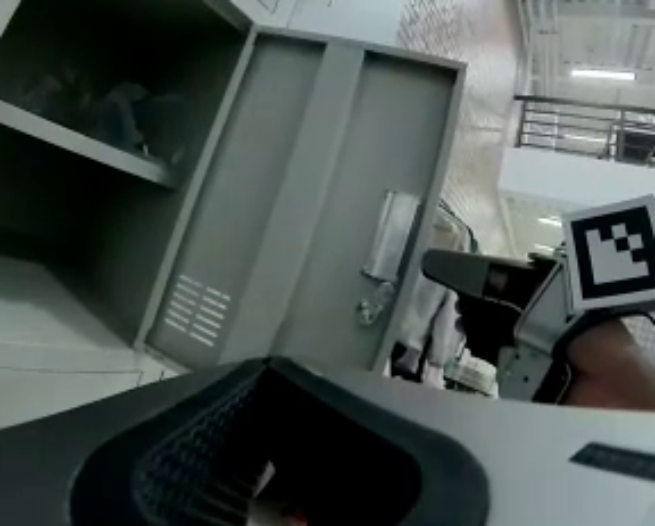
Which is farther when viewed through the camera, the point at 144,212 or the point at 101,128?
the point at 144,212

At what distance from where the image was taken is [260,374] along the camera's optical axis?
10.3 cm

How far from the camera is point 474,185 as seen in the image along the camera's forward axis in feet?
11.216

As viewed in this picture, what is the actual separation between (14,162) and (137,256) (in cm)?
30.2

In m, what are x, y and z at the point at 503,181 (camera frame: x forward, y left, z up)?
(4.796, -2.624, 1.106)

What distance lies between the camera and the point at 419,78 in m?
0.328

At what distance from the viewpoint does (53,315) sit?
1.087 feet

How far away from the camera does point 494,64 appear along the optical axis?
3244mm

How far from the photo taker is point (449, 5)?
1.881 metres

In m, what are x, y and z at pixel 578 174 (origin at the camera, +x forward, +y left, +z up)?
(4.362, -3.625, 1.081)

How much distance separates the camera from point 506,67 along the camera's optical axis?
3817 millimetres

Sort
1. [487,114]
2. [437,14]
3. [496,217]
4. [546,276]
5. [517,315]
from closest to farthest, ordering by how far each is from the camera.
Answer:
1. [546,276]
2. [517,315]
3. [437,14]
4. [487,114]
5. [496,217]

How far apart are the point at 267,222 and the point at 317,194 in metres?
0.060

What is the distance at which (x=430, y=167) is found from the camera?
0.328 metres

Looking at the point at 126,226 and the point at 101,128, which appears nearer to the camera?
the point at 101,128

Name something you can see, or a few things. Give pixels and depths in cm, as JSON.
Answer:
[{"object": "inner shelf", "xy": [71, 142], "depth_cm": 26.8}]

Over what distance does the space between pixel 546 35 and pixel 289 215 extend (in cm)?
706.3

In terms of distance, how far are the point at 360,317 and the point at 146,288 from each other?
0.251 metres
